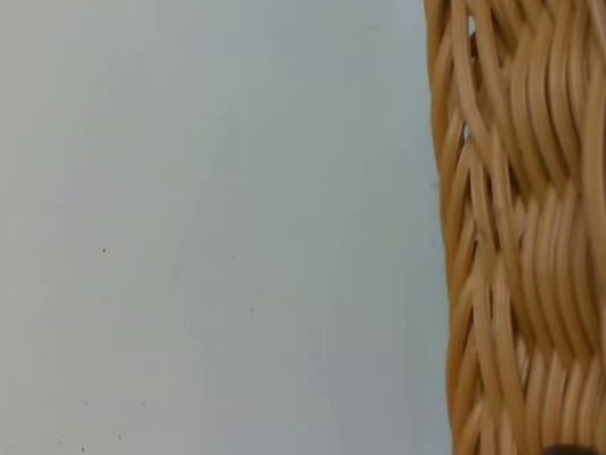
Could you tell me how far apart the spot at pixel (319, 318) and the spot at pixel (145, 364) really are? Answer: 2.7 inches
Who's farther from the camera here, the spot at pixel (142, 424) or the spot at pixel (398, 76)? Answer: the spot at pixel (398, 76)
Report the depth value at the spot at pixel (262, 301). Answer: 12.0 inches
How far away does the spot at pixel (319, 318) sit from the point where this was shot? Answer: 12.4 inches
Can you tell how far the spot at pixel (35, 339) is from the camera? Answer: 10.4 inches
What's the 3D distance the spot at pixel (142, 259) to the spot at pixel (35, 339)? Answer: 1.7 inches
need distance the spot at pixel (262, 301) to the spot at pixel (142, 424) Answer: 2.3 inches
